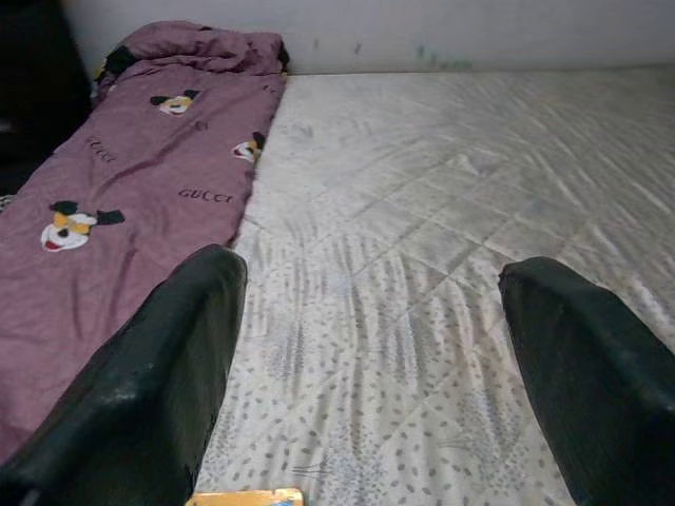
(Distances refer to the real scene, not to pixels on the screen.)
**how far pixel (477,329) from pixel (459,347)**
1.5 inches

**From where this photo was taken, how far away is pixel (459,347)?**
20.3 inches

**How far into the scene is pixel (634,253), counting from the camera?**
25.2 inches

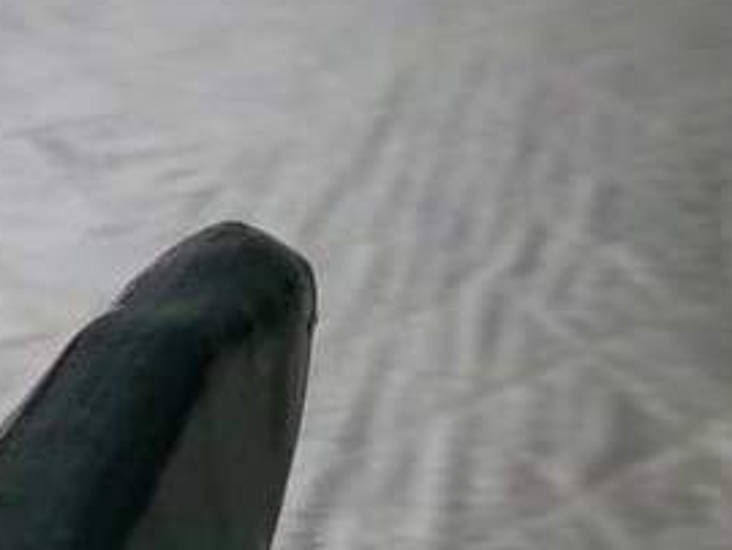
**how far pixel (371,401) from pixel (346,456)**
1.9 inches

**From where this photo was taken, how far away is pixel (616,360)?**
28.3 inches

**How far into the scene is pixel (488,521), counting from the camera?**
24.1 inches

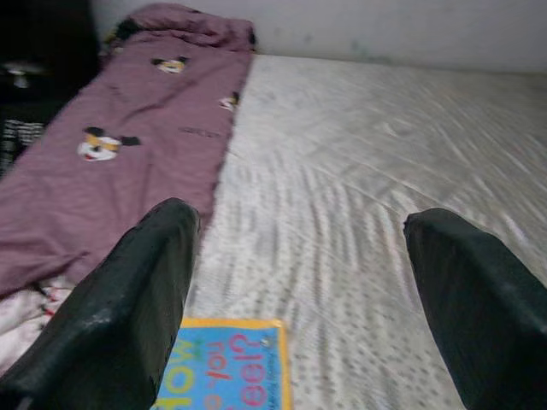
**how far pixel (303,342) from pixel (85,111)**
29.6 inches

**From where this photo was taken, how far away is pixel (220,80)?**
40.4 inches

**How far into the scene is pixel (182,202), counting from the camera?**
3.7 inches

